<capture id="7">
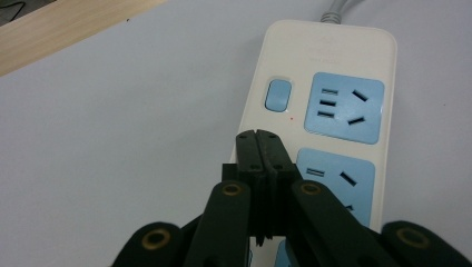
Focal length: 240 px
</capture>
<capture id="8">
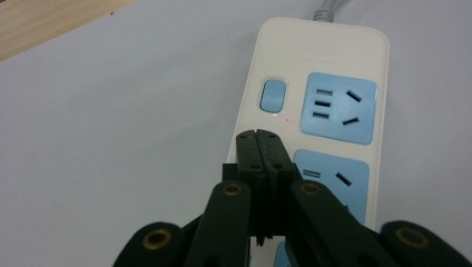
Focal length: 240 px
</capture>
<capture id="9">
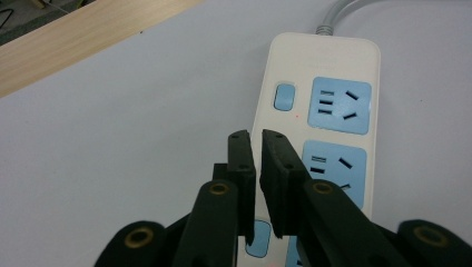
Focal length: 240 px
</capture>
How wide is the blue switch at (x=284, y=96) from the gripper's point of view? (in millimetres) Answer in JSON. {"estimate_mm": 11}
